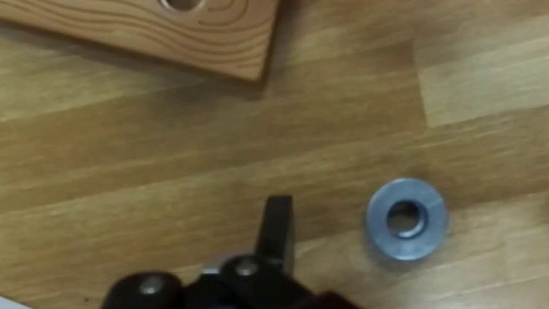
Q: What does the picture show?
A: A view from above of a wooden surface with a grey metal ring, part of a brown board with wavy grooves and a hole, and a black gripper at the bottom edge.
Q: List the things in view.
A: Grey metal ring, grooved brown board, black gripper, wooden surface
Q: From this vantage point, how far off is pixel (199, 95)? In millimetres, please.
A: I'd say 160 mm.
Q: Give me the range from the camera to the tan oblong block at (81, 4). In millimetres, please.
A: Somewhere near 152 mm.
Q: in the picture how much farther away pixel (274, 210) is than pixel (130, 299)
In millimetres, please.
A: Estimated 38 mm.
